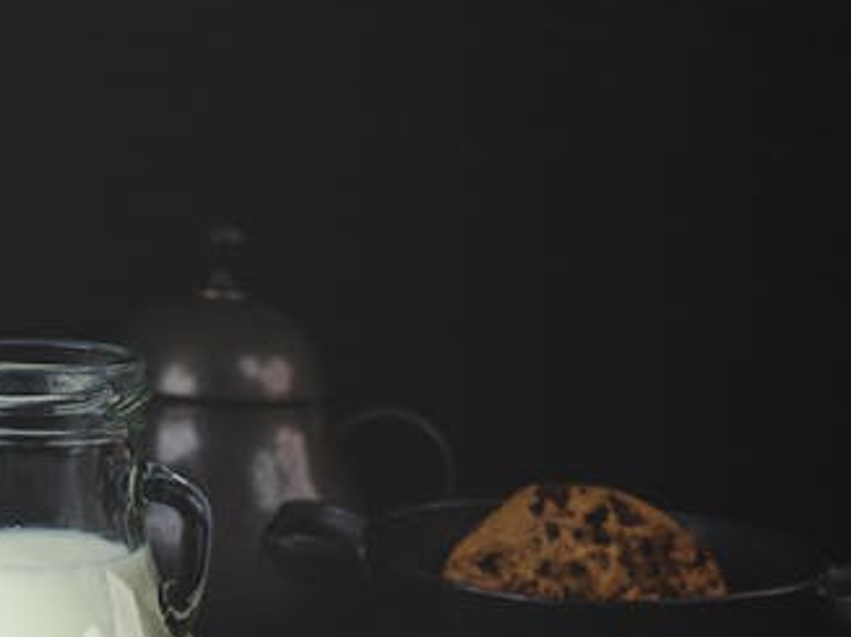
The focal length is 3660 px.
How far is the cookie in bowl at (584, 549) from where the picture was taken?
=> 95.4 cm
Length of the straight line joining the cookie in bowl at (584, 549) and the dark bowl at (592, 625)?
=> 2.8 cm
